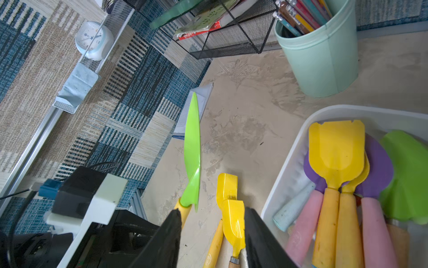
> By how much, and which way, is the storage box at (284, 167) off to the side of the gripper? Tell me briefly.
About 12.4 centimeters to the right, I think.
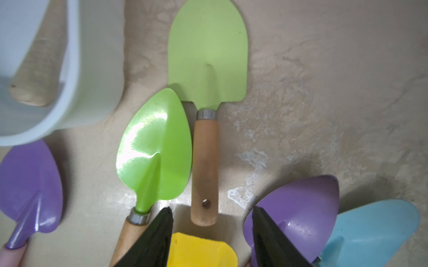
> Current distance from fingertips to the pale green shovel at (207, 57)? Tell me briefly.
About 12.9 centimeters from the pale green shovel at (207, 57).
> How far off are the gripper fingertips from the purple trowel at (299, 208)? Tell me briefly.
9.7 centimeters away.
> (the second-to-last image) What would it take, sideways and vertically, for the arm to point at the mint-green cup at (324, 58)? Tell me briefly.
18.2 centimeters to the right and 8.0 centimeters up.
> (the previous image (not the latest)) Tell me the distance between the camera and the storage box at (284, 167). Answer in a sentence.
Its depth is about 25.6 centimeters.
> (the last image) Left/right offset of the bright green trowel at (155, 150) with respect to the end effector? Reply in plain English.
5.8 centimeters to the left to line up with the bright green trowel at (155, 150).
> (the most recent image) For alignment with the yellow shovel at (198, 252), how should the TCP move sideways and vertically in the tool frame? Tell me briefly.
1.2 centimeters to the left and 7.2 centimeters down, roughly.
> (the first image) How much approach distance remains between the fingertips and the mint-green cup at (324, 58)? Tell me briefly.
20.8 centimeters from the fingertips.
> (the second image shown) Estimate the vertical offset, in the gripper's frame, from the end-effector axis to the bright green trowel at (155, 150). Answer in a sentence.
Move 0.4 centimeters up.
